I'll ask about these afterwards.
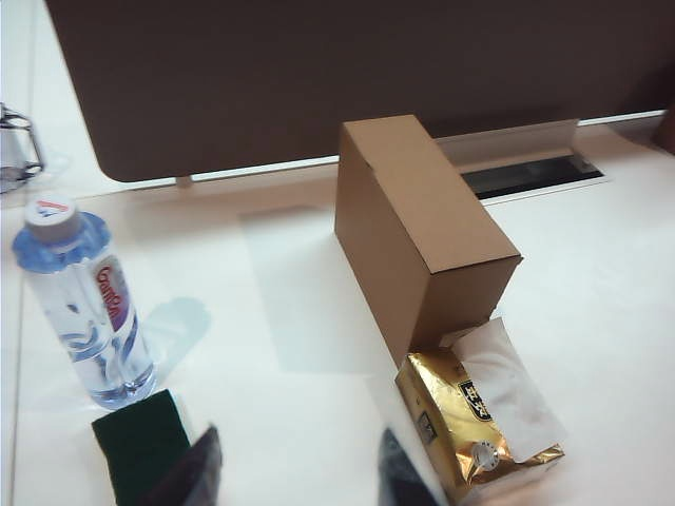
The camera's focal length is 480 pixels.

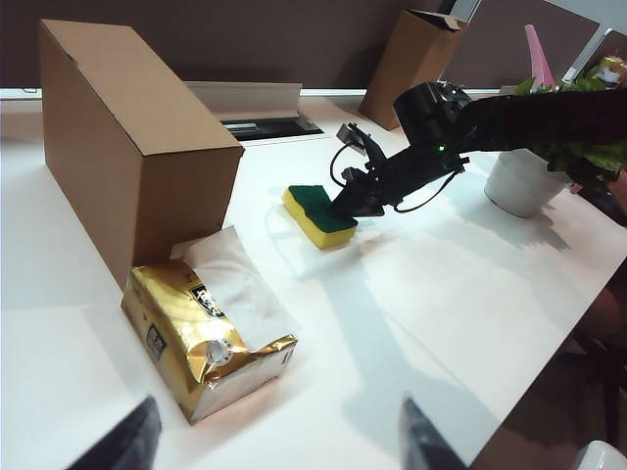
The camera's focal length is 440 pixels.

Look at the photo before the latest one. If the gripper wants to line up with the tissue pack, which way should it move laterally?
right
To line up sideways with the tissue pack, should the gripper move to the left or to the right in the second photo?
left
